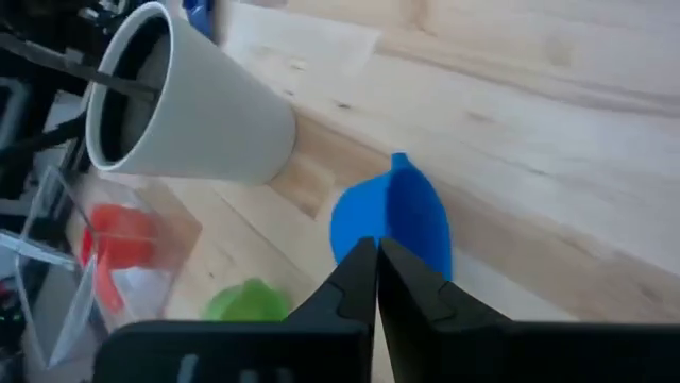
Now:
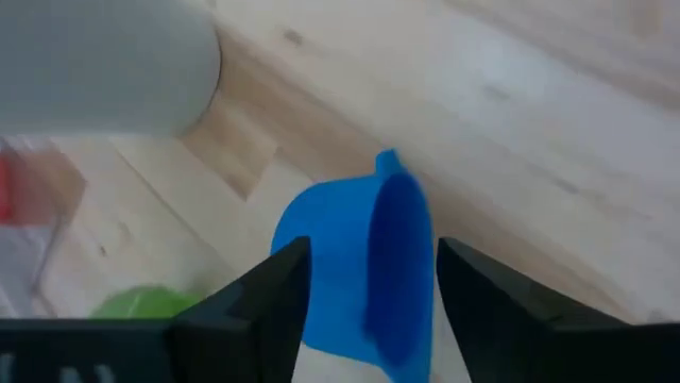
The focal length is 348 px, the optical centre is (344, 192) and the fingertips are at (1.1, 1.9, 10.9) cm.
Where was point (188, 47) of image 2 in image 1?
[276, 119]
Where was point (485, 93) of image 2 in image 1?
[468, 118]
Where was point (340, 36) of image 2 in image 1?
[374, 100]
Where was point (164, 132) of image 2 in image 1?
[258, 179]
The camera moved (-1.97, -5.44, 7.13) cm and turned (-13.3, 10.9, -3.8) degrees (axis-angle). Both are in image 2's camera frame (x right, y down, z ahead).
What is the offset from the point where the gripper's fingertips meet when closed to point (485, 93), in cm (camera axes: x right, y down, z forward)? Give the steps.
Same point in image 1: (468, 118)
Lens distortion: small
With the camera's turn undone = (468, 118) rotated by (13.3, -10.9, 3.8) degrees = (411, 40)
Shift in x = 411 - 485 = -74 px
Pixels from centre = 411 - 344 = 67 px
Depth = (focal length × move right - pixels from centre × move ahead) / shift = (348 × (-1.97) - 67 × 7.13) / (-74) = (-685.56 - 477.71) / (-74) = -1163.27 / (-74) = 15.7 cm
Right of the camera = (x - centre x) × depth / focal length = (485 - 344) × 15.7 / 348 = 6.4 cm
Down from the camera = (y - centre y) × depth / focal length = (93 - 192) × 15.7 / 348 = -4.5 cm
Offset = (right, down, depth) - fingertips = (6.4, -4.5, 15.7) - (1.1, 1.9, 10.9) = (5.3, -6.4, 4.8) cm
Between the fingers? no
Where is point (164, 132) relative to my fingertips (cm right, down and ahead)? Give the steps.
Same point in image 1: (258, 179)
Lens distortion: small
With the camera's turn undone = (258, 179) rotated by (13.3, -10.9, 3.8) degrees = (182, 83)
Shift in y = 83 - 132 = -49 px
Pixels from centre = 83 - 192 = -109 px
Depth = (focal length × move down - pixels from centre × move ahead) / shift = (348 × (-5.44) - (-109) × 7.13) / (-49) = (-1893.12 - (-777.17)) / (-49) = -1115.95 / (-49) = 22.8 cm
Right of the camera ≈ -12.0 cm
Down from the camera ≈ -4.0 cm
Offset = (right, down, depth) - fingertips = (-12.0, -4.0, 22.8) - (1.1, 1.9, 10.9) = (-13.1, -5.9, 11.9) cm
Between the fingers? no
